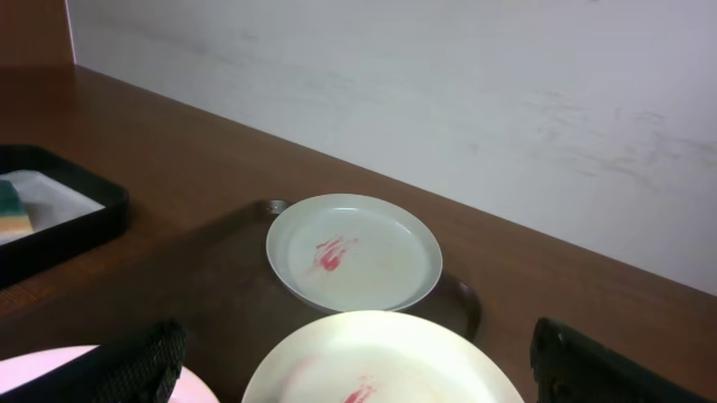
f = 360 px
The straight-line distance between the gripper tips and the green plate at x=354, y=251 is 0.340m.
In camera coordinates, the white plate at x=387, y=364 has a depth of 0.304m.
For a straight-on approach to the white plate at x=387, y=364, shift the end effector 0.026m to the right and 0.180m down.
